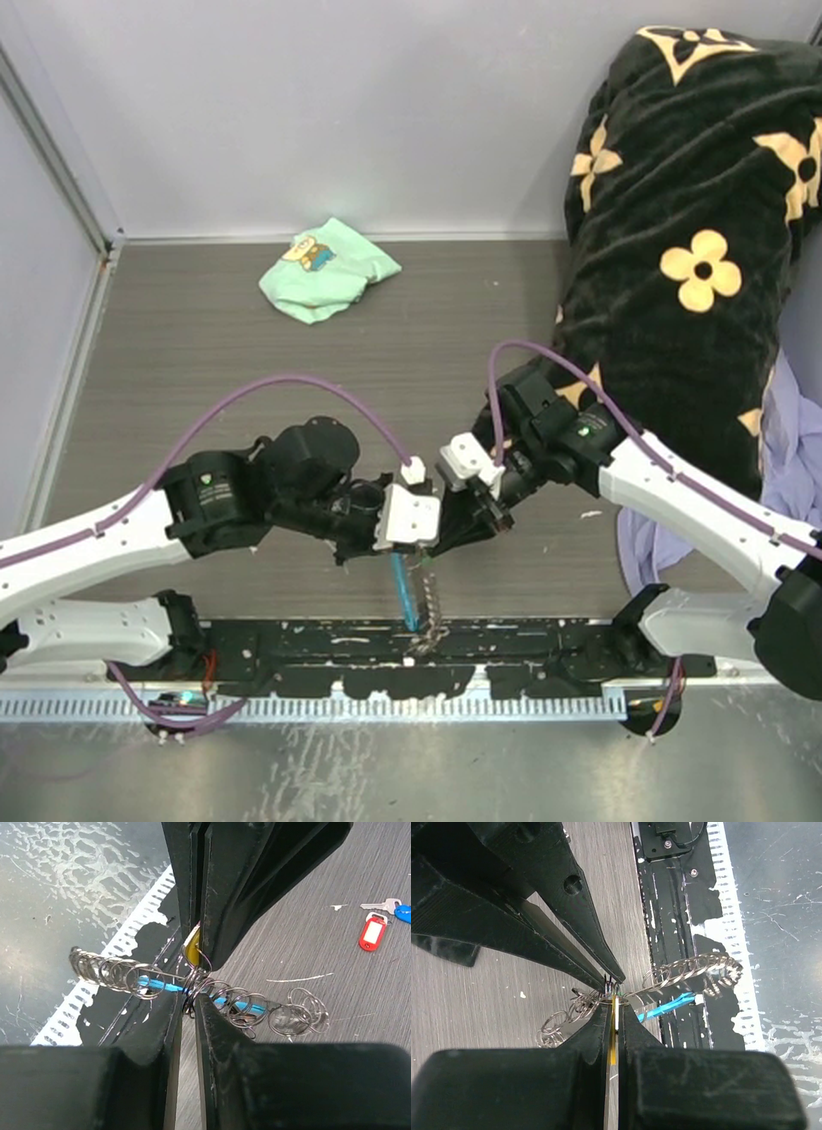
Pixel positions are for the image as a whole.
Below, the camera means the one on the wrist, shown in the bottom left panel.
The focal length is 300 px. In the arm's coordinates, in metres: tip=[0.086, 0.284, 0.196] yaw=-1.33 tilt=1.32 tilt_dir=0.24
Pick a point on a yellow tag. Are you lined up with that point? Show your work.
Yellow tag: pixel (191, 947)
Spot straight below the gripper: (190, 1054)
Gap right in the picture ≈ 0.001 m
Gap up in the picture ≈ 0.009 m
Picture right, in the arm's axes = (cos(yaw), sin(yaw)) = (cos(-1.33), sin(-1.33)) = (0.238, -0.971)
Picture up, in the arm's axes = (-sin(yaw), cos(yaw)) = (0.971, 0.238)
Move = gap right × picture right + gap up × picture up = 0.001 × (0.238, -0.971) + 0.009 × (0.971, 0.238) = (0.009, 0.001) m
Target = tip + move = (0.086, 0.284) + (0.009, 0.001) = (0.095, 0.285) m
Distance to move = √(0.009² + 0.001²) = 0.009 m
Lined up (within 0.02 m)? 0.009 < 0.02, so yes
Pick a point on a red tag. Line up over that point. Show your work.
Red tag: pixel (369, 932)
Spot straight below the gripper: (190, 1054)
Gap right in the picture ≈ 0.223 m
Gap up in the picture ≈ 0.144 m
Picture right, in the arm's axes = (cos(yaw), sin(yaw)) = (cos(-1.33), sin(-1.33)) = (0.238, -0.971)
Picture up, in the arm's axes = (-sin(yaw), cos(yaw)) = (0.971, 0.238)
Move = gap right × picture right + gap up × picture up = 0.223 × (0.238, -0.971) + 0.144 × (0.971, 0.238) = (0.193, -0.182) m
Target = tip + move = (0.086, 0.284) + (0.193, -0.182) = (0.279, 0.102) m
Distance to move = √(0.193² + (-0.182)²) = 0.265 m
Lined up before moving (within 0.02 m)? 0.265 ≥ 0.02, so no
